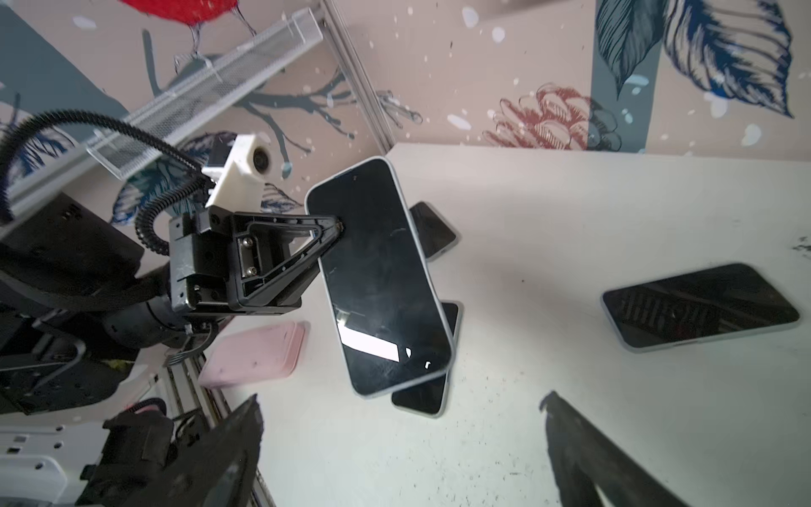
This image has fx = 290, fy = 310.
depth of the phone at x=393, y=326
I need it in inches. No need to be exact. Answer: Looks like 7 inches.
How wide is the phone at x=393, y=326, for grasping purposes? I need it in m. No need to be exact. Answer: About 0.07 metres, judging by the image.
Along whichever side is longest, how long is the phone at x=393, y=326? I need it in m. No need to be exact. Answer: It's about 0.15 metres long.
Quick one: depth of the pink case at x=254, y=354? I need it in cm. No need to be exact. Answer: About 51 centimetres from the camera.
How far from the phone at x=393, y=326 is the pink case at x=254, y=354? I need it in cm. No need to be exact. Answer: Straight line: 43 centimetres.
